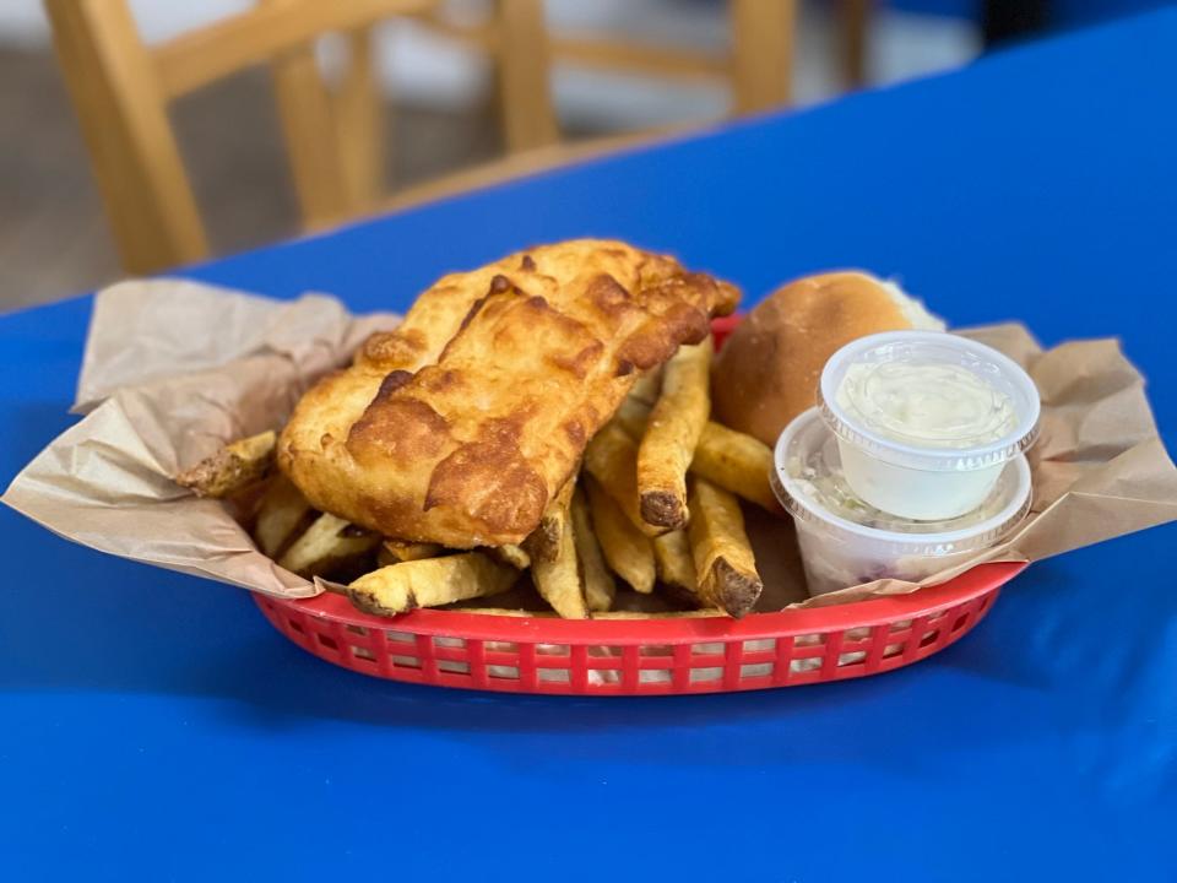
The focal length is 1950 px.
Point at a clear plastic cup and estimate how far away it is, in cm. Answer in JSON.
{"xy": [873, 531], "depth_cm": 58.7}
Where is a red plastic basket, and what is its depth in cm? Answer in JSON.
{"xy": [640, 643], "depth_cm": 57.2}
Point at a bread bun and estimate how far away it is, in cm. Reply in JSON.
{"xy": [802, 346], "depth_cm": 65.9}
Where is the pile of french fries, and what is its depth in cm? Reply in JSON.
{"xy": [579, 535], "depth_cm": 63.2}
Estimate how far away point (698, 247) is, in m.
0.822
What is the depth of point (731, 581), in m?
0.568
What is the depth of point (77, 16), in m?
0.807
